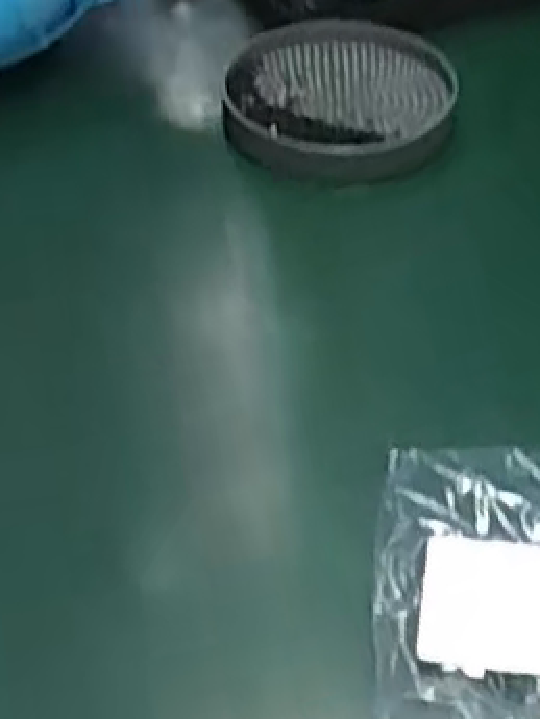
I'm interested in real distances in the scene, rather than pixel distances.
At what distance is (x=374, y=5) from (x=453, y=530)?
342mm

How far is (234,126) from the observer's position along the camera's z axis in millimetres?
650

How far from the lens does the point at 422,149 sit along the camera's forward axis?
25.15 inches

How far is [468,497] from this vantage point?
478 mm

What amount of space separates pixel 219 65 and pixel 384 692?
1.321 ft

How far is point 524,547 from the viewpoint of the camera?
46.3 centimetres

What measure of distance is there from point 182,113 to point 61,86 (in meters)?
0.07

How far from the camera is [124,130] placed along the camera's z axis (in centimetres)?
71.6

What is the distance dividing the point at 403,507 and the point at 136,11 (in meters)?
0.34

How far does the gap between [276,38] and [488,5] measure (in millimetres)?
125

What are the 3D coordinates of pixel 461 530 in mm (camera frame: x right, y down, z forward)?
(67, 59, 468)

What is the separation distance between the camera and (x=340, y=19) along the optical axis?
0.71 metres

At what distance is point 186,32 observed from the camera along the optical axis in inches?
27.92

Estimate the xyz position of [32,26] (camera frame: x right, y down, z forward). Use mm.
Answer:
(-116, -164, 658)

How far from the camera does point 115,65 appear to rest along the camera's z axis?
0.70 meters

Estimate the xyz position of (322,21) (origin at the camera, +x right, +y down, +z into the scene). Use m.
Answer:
(0.028, -0.180, 0.707)

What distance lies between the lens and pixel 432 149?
64.3cm
